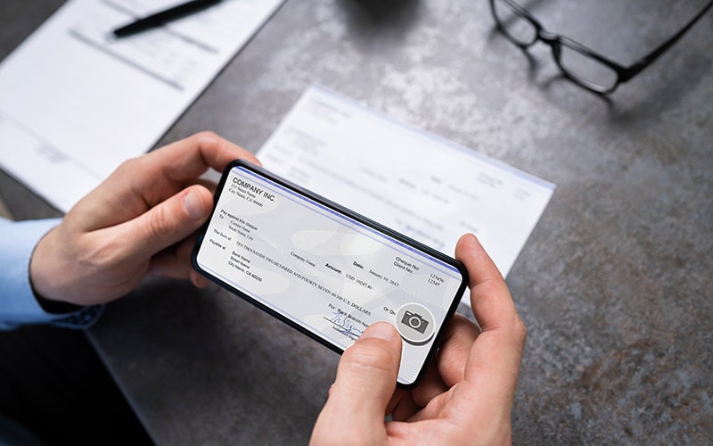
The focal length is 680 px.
What's the distance to the paper document seen at (405, 177) from the camera position? No need to be exact. Write numbers in words.
four hundred eighty-one millimetres
How far do you reckon the paper document seen at (405, 177) is from the smartphone seen at (325, 265)? No need to be exact. Write numbers in words.
one hundred twenty-two millimetres
How far is the point at (79, 135) from the point at (632, 176)? No need to be exact. Write numbers in words.
four hundred thirteen millimetres
